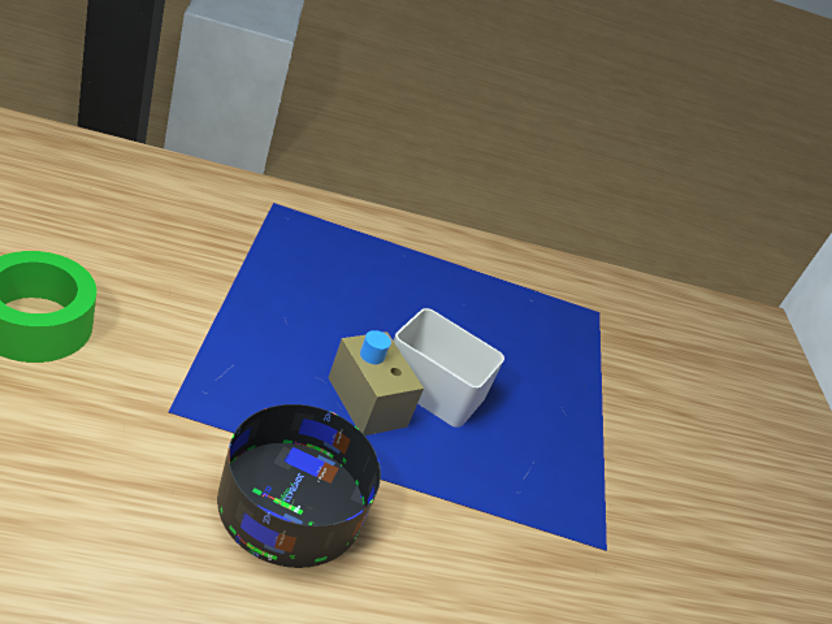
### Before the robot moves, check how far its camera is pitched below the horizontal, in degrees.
38

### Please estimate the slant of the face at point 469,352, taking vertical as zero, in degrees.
0

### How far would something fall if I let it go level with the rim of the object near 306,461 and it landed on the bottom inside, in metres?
0.054

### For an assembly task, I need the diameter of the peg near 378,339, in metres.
0.026

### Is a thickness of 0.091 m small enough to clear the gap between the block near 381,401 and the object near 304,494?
No

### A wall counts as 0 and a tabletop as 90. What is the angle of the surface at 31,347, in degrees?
0

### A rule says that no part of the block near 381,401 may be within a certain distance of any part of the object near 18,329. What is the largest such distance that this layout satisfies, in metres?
0.246

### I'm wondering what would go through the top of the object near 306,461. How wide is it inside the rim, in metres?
0.135

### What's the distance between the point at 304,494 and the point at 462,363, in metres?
0.267

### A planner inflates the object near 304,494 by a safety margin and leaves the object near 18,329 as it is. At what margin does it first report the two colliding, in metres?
0.199

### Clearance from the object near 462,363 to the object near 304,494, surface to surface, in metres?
0.136

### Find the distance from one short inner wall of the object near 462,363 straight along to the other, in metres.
0.103

